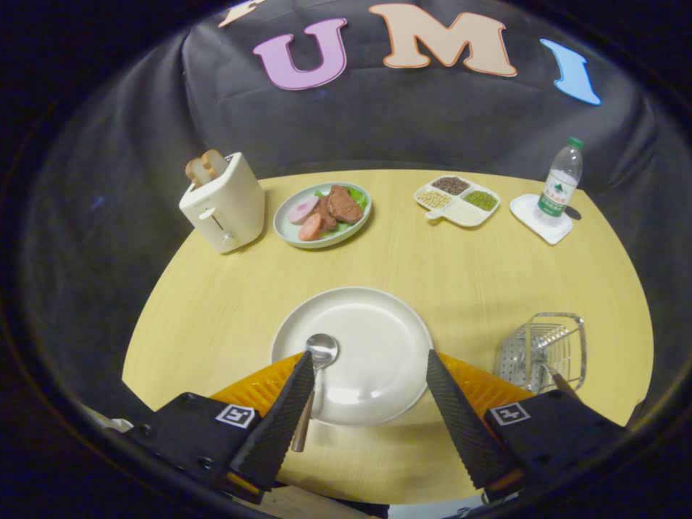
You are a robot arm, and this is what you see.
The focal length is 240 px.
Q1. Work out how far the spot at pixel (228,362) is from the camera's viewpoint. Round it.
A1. 32 cm.

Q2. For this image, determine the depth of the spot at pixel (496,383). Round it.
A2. 8 cm.

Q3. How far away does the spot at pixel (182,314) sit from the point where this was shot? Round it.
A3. 41 cm.

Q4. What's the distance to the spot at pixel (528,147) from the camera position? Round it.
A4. 44 cm.

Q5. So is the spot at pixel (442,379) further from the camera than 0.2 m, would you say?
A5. No.

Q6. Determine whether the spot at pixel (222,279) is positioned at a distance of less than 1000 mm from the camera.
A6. Yes.

